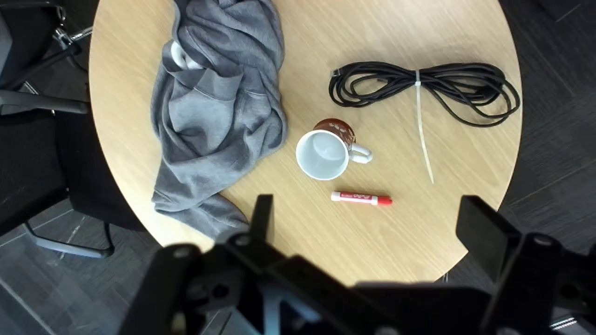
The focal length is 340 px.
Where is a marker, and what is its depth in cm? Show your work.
Pixel: (356, 197)
Edges: (331, 195), (392, 202)
Apparent size = √((392 − 331)² + (202 − 195)²) = 61 px
True size ≈ 12.1 cm
Distance from the camera = focal length × true size ÷ apparent size = 340 × 12.1 ÷ 61 = 67.4 cm
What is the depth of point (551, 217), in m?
1.35
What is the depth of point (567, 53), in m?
1.16
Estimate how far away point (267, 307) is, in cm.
9.7
